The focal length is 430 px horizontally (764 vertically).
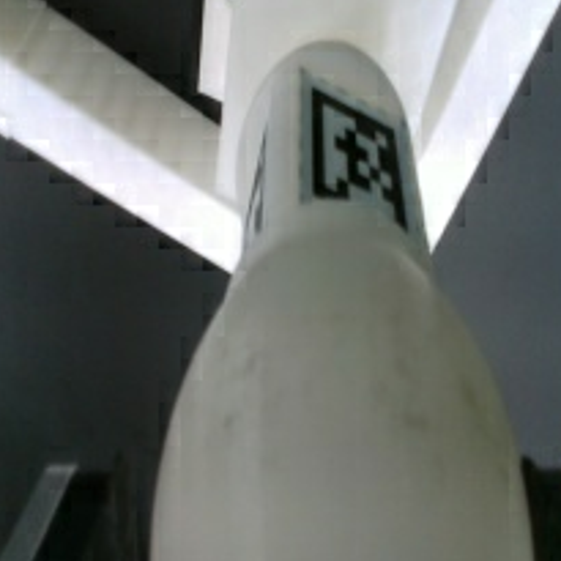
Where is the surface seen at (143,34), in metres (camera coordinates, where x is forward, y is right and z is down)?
(0.189, -0.059, -0.060)

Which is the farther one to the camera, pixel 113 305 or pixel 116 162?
pixel 113 305

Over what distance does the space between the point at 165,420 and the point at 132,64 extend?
15.1 centimetres

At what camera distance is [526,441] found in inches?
11.07

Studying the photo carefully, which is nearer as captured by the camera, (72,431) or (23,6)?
(23,6)

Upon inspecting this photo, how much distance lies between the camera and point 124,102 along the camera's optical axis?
0.183m

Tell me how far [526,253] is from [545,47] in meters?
0.066

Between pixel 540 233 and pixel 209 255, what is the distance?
16.5 centimetres

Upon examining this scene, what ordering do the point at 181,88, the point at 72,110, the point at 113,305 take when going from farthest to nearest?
the point at 113,305 → the point at 181,88 → the point at 72,110

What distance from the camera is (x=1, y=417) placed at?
312 millimetres

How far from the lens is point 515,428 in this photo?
0.908ft

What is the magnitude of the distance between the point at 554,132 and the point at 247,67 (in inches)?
5.92

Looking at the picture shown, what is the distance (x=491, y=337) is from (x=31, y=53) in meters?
0.241

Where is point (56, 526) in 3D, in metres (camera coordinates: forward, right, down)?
(0.089, -0.045, 0.028)

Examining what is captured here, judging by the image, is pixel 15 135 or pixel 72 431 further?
pixel 72 431

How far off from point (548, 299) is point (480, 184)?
6.4 cm

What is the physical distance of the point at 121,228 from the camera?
9.24 inches

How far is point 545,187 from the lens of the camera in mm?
205

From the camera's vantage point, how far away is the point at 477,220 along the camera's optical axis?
0.215 meters

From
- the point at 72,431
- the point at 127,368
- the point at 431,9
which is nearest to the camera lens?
the point at 431,9

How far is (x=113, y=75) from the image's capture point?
0.187 m

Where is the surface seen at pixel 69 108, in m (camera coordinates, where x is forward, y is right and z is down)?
(0.171, -0.082, -0.038)

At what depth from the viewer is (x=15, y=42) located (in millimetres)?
170
